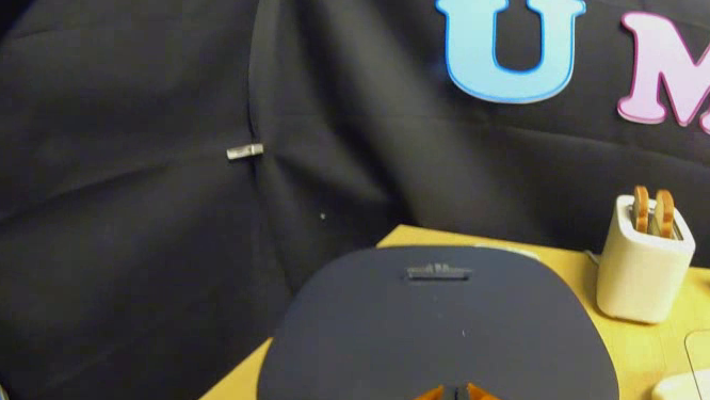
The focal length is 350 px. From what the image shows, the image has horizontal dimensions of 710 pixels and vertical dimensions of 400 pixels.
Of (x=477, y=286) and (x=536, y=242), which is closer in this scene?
(x=477, y=286)

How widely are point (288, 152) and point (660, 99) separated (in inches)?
37.17

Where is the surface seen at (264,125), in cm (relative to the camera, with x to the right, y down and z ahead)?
(-26.3, -23.5, 92.2)

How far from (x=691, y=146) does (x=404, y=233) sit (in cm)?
74.0

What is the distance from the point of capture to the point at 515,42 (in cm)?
62.1

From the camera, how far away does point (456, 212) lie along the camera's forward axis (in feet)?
2.599

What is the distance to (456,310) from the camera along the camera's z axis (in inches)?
7.59

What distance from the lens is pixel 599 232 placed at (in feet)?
2.124

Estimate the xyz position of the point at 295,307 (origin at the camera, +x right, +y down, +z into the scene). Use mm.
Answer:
(-43, 80, 219)

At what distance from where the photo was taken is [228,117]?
2.764 ft

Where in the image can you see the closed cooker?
[434, 333]

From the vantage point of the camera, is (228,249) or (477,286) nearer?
(477,286)

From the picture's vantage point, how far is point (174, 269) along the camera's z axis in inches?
29.42

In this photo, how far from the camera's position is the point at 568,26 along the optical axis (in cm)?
54.8

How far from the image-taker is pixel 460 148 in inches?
29.28

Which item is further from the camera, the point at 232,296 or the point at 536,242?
the point at 232,296

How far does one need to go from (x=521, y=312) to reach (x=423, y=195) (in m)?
0.642

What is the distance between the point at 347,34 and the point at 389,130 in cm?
30.7
